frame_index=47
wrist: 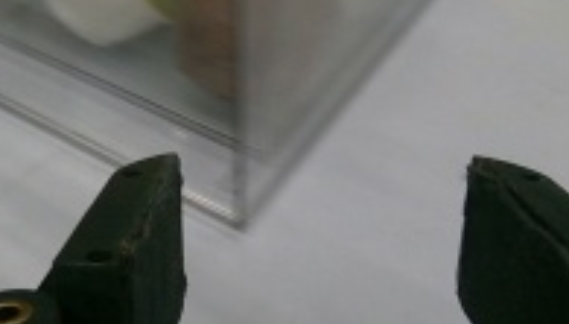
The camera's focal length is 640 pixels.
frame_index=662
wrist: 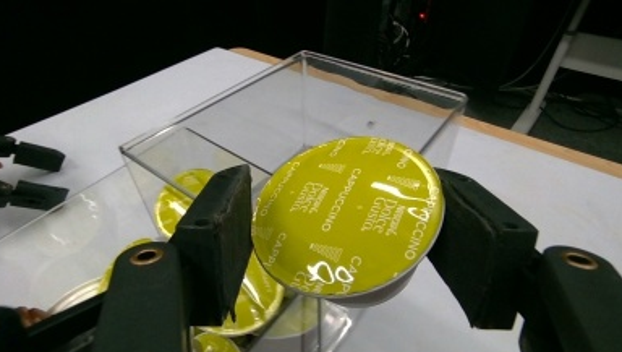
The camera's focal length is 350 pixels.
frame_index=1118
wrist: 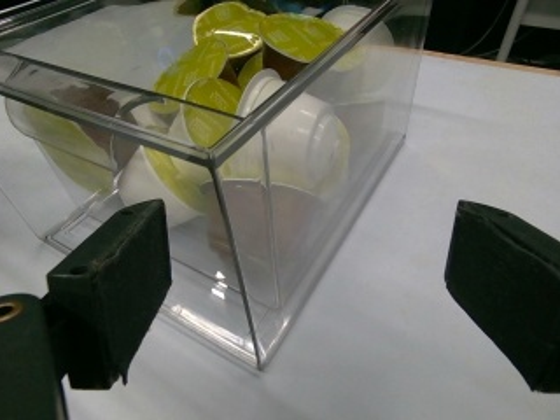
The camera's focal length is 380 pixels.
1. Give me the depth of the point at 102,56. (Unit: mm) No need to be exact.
212
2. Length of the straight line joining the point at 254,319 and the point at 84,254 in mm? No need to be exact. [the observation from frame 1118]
85
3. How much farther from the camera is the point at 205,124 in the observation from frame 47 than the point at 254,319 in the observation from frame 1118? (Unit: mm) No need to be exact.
80
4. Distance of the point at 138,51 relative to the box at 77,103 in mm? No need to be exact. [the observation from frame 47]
30
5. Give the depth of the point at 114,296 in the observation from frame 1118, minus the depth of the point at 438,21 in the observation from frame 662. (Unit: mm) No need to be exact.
-1710
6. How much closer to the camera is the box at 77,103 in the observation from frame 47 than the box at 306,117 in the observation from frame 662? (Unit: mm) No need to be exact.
146
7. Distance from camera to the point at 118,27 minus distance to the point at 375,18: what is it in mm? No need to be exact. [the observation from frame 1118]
74
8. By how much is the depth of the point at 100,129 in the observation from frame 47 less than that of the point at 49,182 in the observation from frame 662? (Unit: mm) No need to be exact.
147
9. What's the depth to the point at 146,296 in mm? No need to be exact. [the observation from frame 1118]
76
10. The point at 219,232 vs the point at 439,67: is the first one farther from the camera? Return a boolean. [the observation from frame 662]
False
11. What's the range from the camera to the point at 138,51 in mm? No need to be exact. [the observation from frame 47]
221
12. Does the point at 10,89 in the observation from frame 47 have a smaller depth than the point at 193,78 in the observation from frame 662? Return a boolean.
True
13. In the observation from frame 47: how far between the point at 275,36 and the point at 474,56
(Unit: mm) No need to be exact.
123
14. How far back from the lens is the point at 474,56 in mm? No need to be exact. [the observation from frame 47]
254
